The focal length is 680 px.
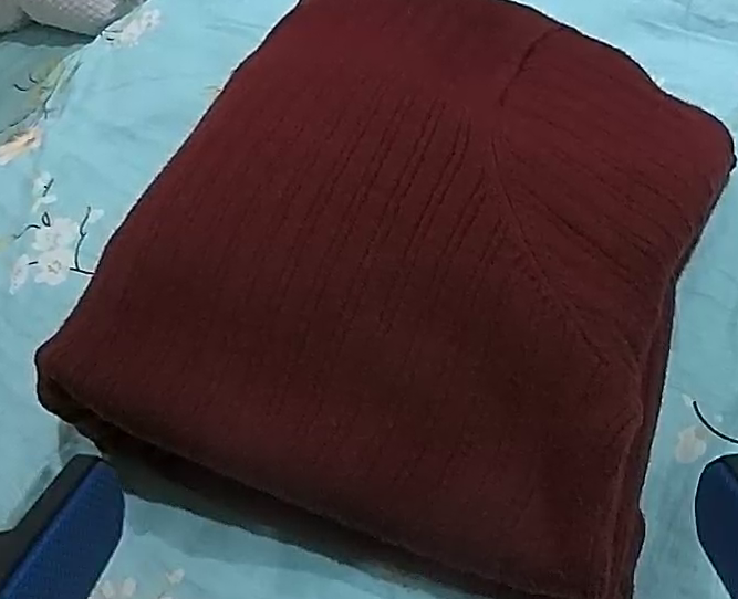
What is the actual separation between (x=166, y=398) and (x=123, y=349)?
0.026 meters

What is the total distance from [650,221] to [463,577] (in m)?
0.141

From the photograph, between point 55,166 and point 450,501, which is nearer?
point 450,501

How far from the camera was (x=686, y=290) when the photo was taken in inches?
10.03

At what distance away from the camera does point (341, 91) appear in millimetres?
275

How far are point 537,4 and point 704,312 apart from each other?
0.210 metres

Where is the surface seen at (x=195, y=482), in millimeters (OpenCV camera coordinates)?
(-67, 70, 250)

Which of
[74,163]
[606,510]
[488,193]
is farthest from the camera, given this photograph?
[74,163]

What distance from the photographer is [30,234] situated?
35.1cm

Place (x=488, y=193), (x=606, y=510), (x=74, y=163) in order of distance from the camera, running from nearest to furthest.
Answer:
1. (x=606, y=510)
2. (x=488, y=193)
3. (x=74, y=163)

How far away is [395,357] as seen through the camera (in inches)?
8.41

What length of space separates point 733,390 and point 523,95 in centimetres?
14.5

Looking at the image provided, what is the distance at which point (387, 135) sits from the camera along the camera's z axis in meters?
0.259

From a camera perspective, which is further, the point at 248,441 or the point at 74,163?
the point at 74,163

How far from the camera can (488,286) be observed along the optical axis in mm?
216

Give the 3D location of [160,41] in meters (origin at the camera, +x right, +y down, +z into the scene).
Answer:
(-0.147, -0.177, 0.435)

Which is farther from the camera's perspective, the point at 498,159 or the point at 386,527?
the point at 498,159

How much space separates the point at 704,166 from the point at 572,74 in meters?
0.070

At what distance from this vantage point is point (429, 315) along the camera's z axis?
217 mm

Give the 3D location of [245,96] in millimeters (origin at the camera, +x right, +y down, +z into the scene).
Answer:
(-54, -87, 282)

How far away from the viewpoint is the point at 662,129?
0.257 meters

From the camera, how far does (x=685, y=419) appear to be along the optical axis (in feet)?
0.742

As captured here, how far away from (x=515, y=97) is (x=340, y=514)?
177mm
